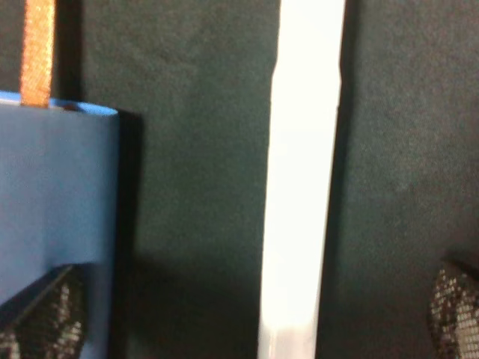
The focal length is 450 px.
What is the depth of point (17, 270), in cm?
11.9
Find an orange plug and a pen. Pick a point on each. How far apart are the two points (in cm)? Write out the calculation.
Orange plug: at (37, 53), depth ~ 11.0 cm
Pen: at (299, 187), depth ~ 11.8 cm
Offset in the image plane ~ 7.1 cm
Depth offset = 11.8 - 11.0 = 0.8 cm
Straight-line distance = sqrt(offset in the image plane**2 + depth offset**2) = sqrt(7.1**2 + 0.8**2) = 7.1 cm
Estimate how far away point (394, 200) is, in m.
0.132
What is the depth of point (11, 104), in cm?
10.9
